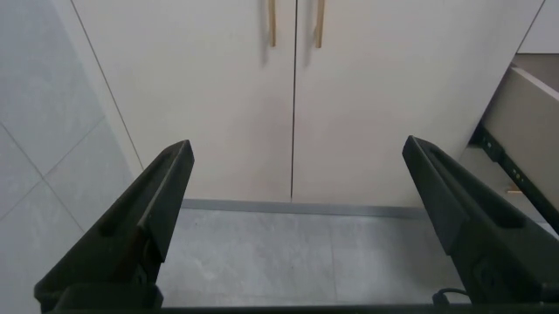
For the floor at (x=289, y=253) and the cabinet doors at (x=297, y=88), whose distance to the camera is larger? The floor.
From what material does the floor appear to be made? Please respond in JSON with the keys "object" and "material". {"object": "floor", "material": "tile, possibly ceramic or stone"}
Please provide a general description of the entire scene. The photograph shows a pair of closed, pale cabinet doors with gold-coloured bar handles, standing above a grey tiled floor. A grey tiled surface is visible on the left, and what appears to be an open drawer is partly visible on the right. Two black gripper fingers extend into the view from the lower corners.
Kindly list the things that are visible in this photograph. Visible are pale cabinet doors, gold-coloured handles, grey tiles, what appears to be an open drawer, and two black gripper fingers.
